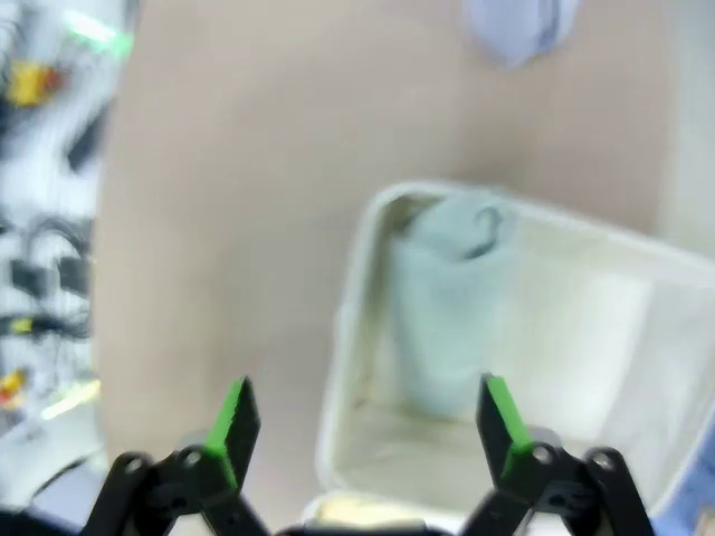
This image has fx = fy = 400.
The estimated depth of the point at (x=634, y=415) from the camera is 302 millimetres.
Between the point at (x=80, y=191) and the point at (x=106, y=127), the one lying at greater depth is the point at (x=80, y=191).
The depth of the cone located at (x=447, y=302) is 356 millimetres.
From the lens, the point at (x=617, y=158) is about 311 millimetres away.
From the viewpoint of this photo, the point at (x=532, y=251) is 337 millimetres away.
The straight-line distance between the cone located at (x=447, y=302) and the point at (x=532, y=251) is 89 millimetres.
